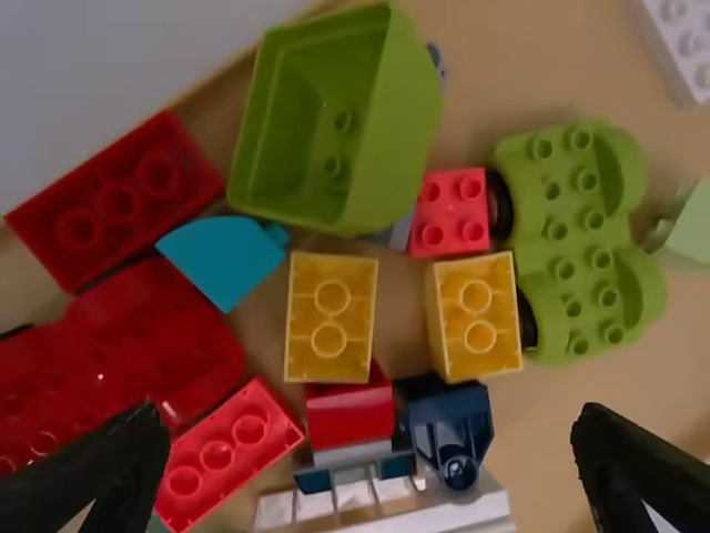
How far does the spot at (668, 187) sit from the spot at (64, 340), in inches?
about 10.2 inches
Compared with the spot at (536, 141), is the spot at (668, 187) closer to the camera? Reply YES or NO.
NO
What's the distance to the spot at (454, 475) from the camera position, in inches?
about 6.4 inches
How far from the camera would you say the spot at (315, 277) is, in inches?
about 6.4 inches
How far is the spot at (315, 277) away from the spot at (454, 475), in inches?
about 3.6 inches
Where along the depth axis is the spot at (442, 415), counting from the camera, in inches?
about 6.4 inches
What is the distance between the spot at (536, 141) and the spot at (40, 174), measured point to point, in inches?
about 7.5 inches
